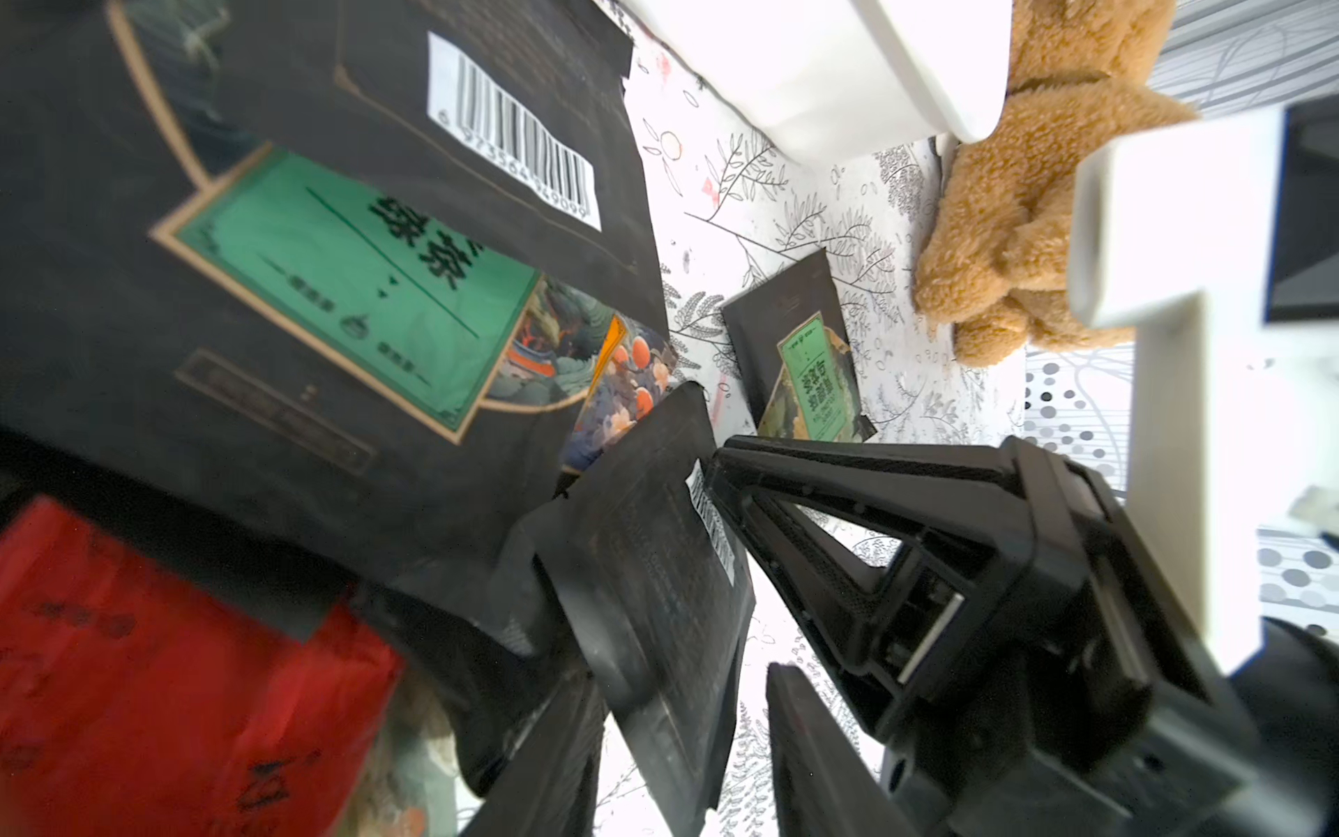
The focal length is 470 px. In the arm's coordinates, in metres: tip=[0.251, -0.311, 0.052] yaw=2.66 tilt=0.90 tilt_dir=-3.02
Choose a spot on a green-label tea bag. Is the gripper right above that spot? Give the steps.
Green-label tea bag: pixel (803, 364)
Spot straight below the gripper: (660, 678)
Offset right in the picture ~ 0.108 m
Offset up in the picture ~ 0.071 m
Picture right, in the arm's axes = (cos(yaw), sin(yaw)) = (cos(2.66), sin(2.66)) = (-0.886, 0.463)
Picture up, in the arm's axes = (-sin(yaw), cos(yaw)) = (-0.463, -0.886)
Move = offset right * picture right + offset up * picture up = 0.108 * (-0.886, 0.463) + 0.071 * (-0.463, -0.886) = (-0.129, -0.013) m
Goal = tip + move = (0.251, -0.311) + (-0.129, -0.013) = (0.122, -0.324) m
Length of the move = sqrt((-0.129)**2 + (-0.013)**2) = 0.130 m
Lined up (within 0.02 m)? 0.130 >= 0.02, so no
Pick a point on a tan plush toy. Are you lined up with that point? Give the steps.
Tan plush toy: pixel (1016, 217)
Spot straight below the gripper: (660, 678)
Offset right in the picture ~ 0.248 m
Offset up in the picture ~ 0.153 m
Picture right, in the arm's axes = (cos(yaw), sin(yaw)) = (cos(2.66), sin(2.66)) = (-0.886, 0.463)
Picture up, in the arm's axes = (-sin(yaw), cos(yaw)) = (-0.463, -0.886)
Move = offset right * picture right + offset up * picture up = 0.248 * (-0.886, 0.463) + 0.153 * (-0.463, -0.886) = (-0.291, -0.021) m
Goal = tip + move = (0.251, -0.311) + (-0.291, -0.021) = (-0.040, -0.332) m
Length of the move = sqrt((-0.291)**2 + (-0.021)**2) = 0.292 m
Lined up (within 0.02 m)? 0.292 >= 0.02, so no
